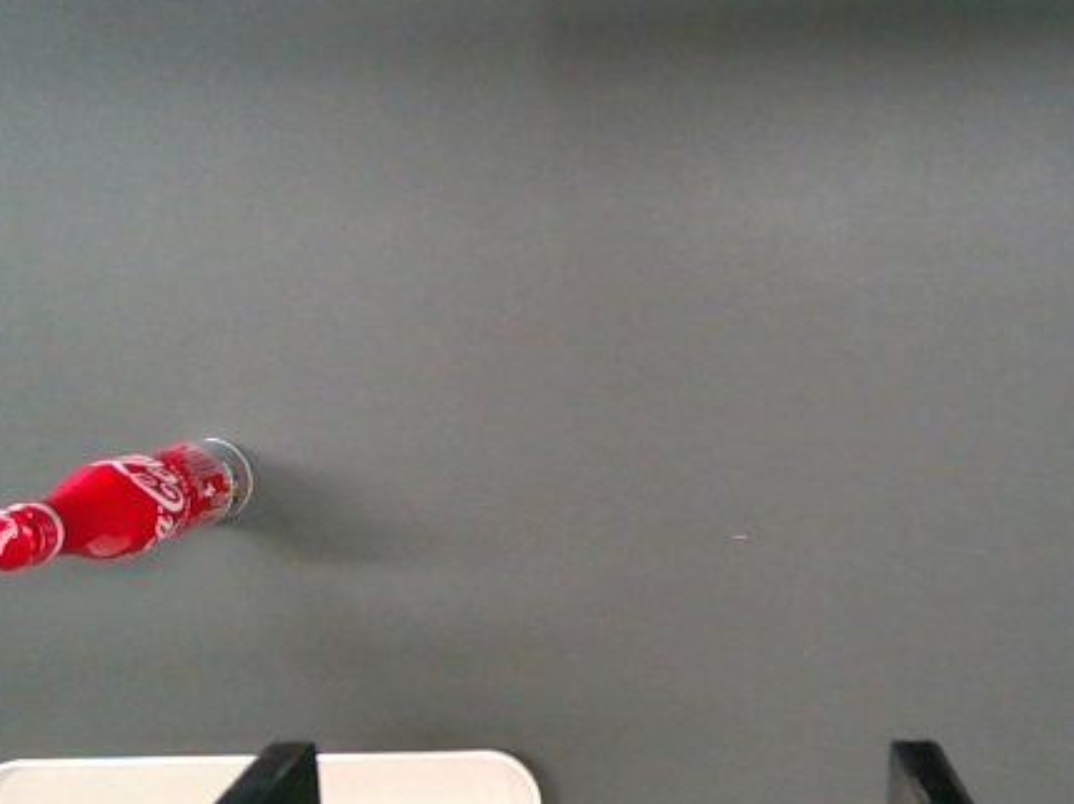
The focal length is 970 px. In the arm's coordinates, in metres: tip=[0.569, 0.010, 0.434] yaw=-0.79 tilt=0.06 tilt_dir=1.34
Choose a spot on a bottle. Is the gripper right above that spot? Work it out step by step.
Bottle: at (113, 504)
Spot straight below the gripper: (667, 458)
Offset right in the picture ~ -0.276 m
Offset up in the picture ~ -0.004 m
Picture right, in the arm's axes = (cos(yaw), sin(yaw)) = (cos(-0.79), sin(-0.79)) = (0.704, -0.710)
Picture up, in the arm's axes = (-sin(yaw), cos(yaw)) = (0.710, 0.704)
Move = offset right * picture right + offset up * picture up = -0.276 * (0.704, -0.710) + (-0.004) * (0.710, 0.704) = (-0.197, 0.193) m
New position = tip + move = (0.569, 0.010) + (-0.197, 0.193) = (0.372, 0.203) m
Distance to move = sqrt((-0.197)**2 + 0.193**2) = 0.276 m
Lined up (within 0.02 m)? 0.276 >= 0.02, so no
